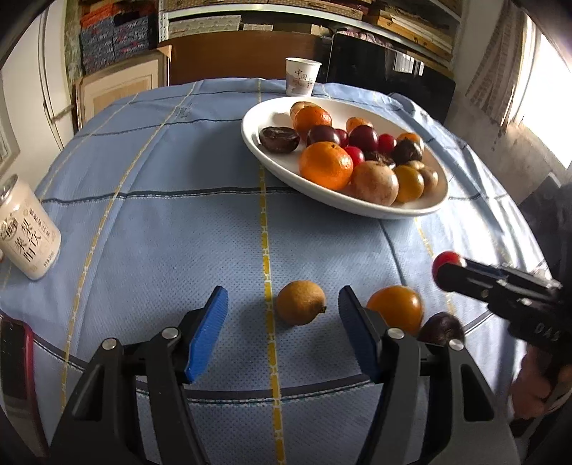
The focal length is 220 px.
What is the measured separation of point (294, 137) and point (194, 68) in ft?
3.722

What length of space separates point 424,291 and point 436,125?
53.6 cm

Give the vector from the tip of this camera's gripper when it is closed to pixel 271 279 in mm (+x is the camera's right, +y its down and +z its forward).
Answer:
(-8, -5, 18)

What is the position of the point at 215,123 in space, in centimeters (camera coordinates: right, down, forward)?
(-9.9, -16.3, 28.1)

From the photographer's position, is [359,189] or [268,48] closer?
[359,189]

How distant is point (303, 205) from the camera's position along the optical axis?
195 mm

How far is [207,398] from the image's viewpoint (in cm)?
9.6

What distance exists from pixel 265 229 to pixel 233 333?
8.5 cm

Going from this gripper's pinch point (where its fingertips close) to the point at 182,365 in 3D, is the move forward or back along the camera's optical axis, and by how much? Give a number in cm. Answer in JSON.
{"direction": "back", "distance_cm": 7.2}

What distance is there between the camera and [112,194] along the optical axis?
0.594 feet

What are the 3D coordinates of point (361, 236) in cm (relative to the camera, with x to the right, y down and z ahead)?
(6.7, 0.1, 18.0)

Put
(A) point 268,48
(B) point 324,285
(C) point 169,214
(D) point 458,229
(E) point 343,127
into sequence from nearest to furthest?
(B) point 324,285 → (C) point 169,214 → (D) point 458,229 → (E) point 343,127 → (A) point 268,48

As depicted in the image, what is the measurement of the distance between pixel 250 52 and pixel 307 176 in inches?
45.97

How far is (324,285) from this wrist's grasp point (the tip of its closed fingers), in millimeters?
36

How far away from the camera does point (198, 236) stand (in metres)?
0.164

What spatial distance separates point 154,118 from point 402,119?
0.529m

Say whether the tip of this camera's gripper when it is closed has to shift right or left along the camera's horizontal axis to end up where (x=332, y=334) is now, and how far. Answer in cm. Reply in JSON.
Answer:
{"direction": "right", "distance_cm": 3.2}

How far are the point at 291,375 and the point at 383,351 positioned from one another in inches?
2.67

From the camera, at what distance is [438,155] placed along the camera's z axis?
12.83 inches

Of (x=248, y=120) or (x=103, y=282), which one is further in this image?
(x=248, y=120)

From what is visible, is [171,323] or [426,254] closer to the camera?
[171,323]

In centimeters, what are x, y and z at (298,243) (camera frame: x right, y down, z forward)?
(1.2, 0.6, 16.9)

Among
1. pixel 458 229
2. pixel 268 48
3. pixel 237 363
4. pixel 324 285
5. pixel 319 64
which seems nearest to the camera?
pixel 237 363

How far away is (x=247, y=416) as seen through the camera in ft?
0.303

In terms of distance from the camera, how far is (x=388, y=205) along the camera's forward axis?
0.574 ft

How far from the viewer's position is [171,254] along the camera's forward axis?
0.151m

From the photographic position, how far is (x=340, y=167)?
168 millimetres
